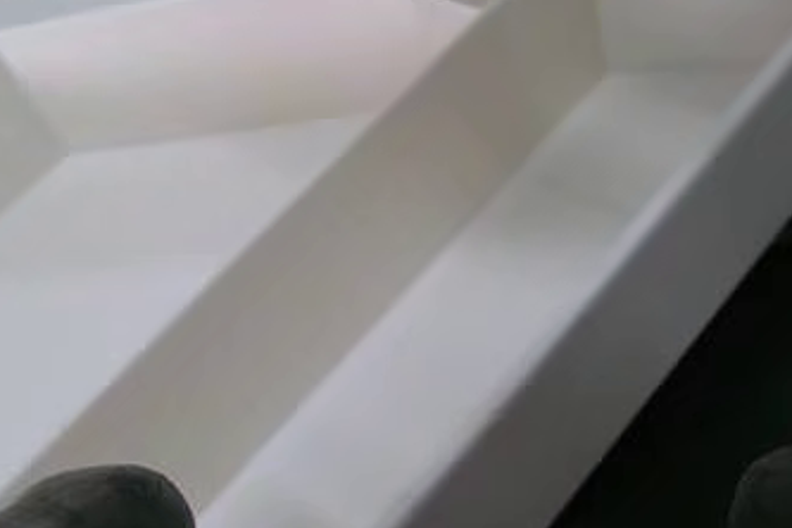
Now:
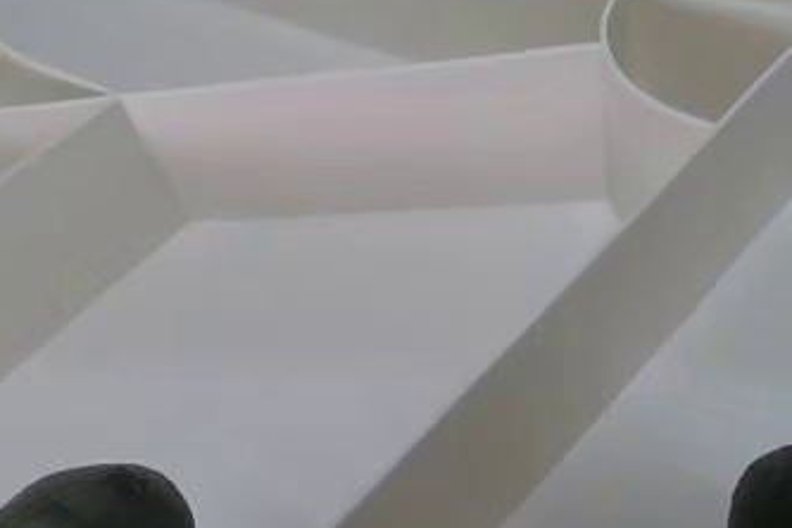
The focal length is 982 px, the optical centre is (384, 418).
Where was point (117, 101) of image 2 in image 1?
out of view
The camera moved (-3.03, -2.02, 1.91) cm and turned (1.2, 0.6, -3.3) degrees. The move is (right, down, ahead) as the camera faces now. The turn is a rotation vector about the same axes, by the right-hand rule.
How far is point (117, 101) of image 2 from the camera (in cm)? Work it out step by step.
Same point in image 1: out of view, so can't triangulate
Depth by eye ≈ 19.8 cm
